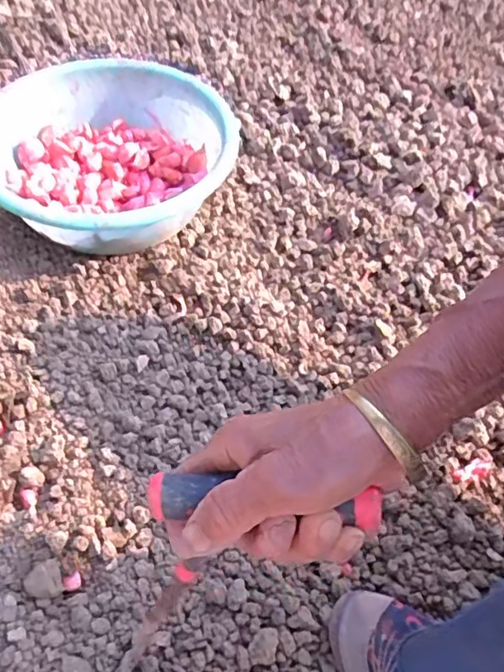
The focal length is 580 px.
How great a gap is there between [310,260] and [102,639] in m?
0.510

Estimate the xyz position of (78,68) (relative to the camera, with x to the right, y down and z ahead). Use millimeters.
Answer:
(-238, -360, 803)

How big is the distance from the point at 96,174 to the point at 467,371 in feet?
2.056

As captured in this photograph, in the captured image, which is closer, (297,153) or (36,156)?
(36,156)

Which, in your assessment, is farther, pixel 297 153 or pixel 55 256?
pixel 297 153

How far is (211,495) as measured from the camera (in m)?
0.275

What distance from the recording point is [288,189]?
2.804 ft

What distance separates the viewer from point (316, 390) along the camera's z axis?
0.621 meters

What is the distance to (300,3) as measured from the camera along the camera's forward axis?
4.173 ft

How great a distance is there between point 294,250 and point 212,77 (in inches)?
17.96

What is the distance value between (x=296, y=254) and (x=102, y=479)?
15.76 inches

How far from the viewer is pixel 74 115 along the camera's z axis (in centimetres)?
83.6

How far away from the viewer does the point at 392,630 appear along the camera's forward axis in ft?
1.451

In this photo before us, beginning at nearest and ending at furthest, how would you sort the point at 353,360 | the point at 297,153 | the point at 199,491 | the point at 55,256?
the point at 199,491 → the point at 353,360 → the point at 55,256 → the point at 297,153

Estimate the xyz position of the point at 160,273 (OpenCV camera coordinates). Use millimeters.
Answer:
(-115, -75, 715)

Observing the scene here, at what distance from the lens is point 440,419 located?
280mm

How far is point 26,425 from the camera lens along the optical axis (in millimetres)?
544

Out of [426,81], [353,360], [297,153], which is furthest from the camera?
[426,81]

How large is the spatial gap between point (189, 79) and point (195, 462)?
24.76 inches

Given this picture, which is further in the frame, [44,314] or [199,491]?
[44,314]

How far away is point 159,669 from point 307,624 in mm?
124

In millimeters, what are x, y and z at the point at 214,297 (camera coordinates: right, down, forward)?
(-47, -44, 694)

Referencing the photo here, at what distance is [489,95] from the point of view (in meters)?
1.081
